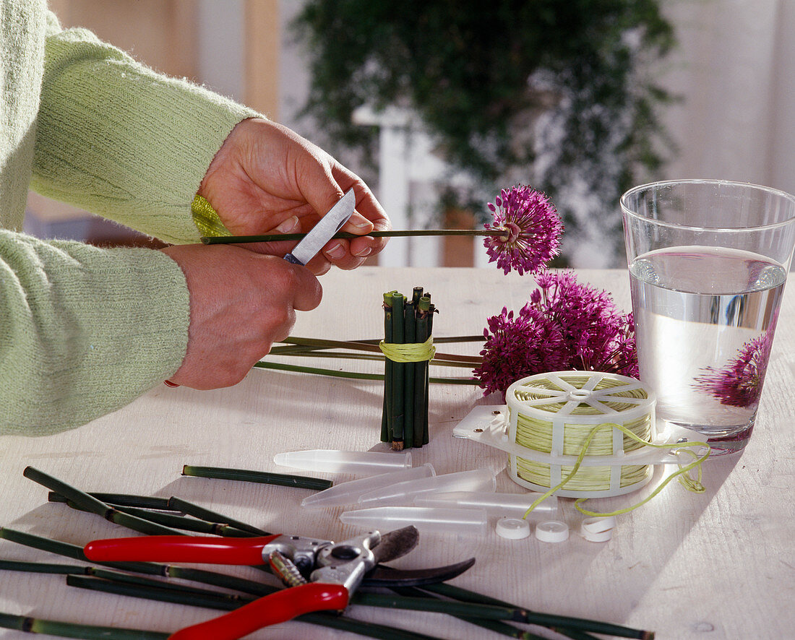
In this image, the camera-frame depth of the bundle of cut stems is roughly 63.1 cm.
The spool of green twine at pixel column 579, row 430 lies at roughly 57.3 cm from the camera.
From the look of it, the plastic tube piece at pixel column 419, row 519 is 56.5 cm from the camera.
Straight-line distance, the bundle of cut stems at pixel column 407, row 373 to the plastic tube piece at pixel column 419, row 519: 9.2 cm.
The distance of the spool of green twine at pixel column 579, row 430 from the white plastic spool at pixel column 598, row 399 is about 2.6 cm.
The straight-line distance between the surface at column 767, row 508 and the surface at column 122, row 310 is 31.3 cm.
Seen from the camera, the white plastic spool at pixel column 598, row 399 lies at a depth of 59.2 cm.
